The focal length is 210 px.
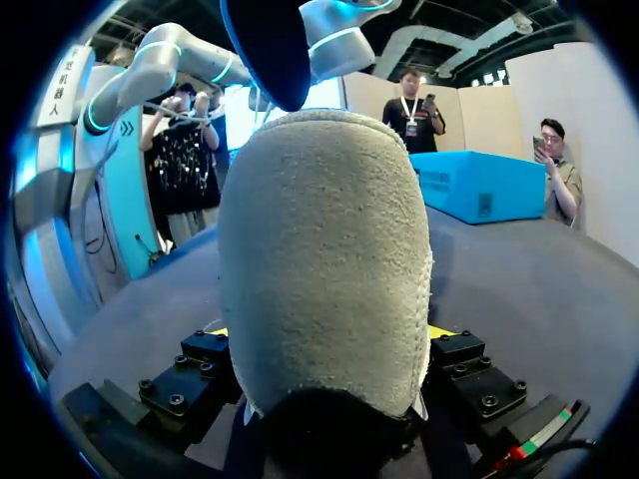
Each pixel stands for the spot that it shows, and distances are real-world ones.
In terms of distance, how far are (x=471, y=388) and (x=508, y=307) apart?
0.462 ft

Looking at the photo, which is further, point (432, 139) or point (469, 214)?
point (432, 139)

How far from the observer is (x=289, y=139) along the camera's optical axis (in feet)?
0.180

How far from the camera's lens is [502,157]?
0.960 feet

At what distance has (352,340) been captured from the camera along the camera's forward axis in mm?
50

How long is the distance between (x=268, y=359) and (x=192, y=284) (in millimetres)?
251

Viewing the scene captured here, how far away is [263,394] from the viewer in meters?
0.052

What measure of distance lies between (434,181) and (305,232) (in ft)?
1.634

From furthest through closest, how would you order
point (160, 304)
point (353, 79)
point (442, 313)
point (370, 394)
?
point (353, 79), point (160, 304), point (442, 313), point (370, 394)

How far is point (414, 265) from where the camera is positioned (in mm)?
58

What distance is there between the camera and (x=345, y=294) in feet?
0.169

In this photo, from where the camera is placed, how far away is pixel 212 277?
250 mm

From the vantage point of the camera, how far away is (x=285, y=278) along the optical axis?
5.2cm

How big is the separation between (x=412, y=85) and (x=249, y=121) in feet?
4.899

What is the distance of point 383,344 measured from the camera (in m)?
0.051

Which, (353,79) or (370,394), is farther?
(353,79)

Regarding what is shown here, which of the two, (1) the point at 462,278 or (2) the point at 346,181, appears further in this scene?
(1) the point at 462,278

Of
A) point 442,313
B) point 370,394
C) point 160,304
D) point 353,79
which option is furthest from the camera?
point 353,79

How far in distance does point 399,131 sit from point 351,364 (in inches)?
75.94

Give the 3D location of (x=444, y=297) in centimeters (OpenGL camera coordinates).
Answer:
(10.1, -4.8, -16.9)

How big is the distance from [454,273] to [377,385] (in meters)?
0.194

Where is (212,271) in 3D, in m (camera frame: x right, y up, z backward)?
(-0.177, -0.039, -0.268)

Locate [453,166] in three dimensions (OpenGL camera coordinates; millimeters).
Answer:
(248, 164, -363)
